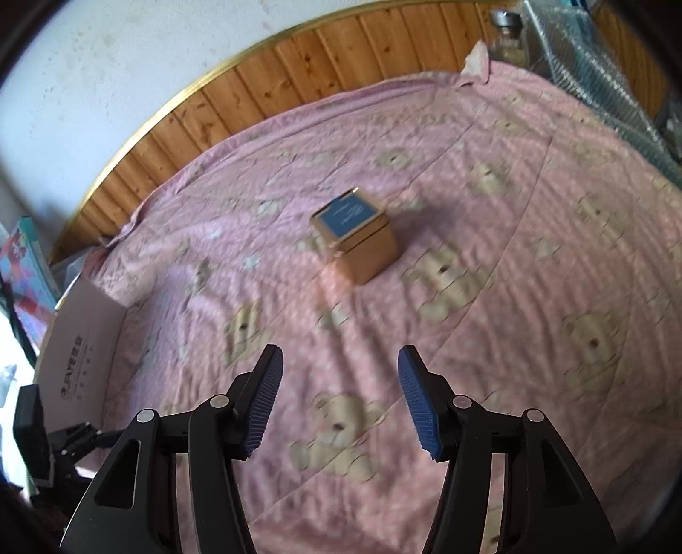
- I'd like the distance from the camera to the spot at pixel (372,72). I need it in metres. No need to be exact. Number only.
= 0.42
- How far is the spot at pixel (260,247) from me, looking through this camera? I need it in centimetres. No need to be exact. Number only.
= 28
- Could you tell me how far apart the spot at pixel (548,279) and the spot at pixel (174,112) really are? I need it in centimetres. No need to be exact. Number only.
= 73
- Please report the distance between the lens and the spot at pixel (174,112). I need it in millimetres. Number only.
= 432
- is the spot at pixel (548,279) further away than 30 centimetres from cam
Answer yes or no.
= No
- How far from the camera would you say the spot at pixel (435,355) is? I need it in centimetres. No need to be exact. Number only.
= 15
